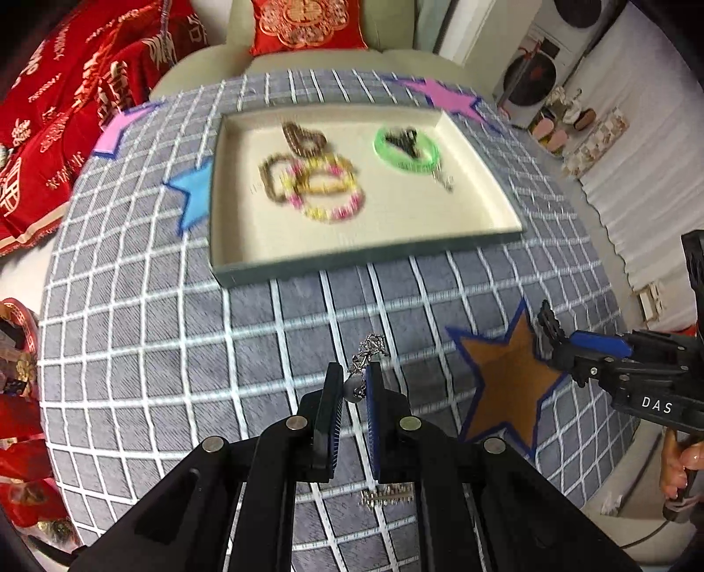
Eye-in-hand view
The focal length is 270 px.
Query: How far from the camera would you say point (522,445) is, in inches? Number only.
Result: 7.3
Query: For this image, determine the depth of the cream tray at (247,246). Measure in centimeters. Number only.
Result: 20.7
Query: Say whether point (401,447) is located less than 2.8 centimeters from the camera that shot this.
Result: No
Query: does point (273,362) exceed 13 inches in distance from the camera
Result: No
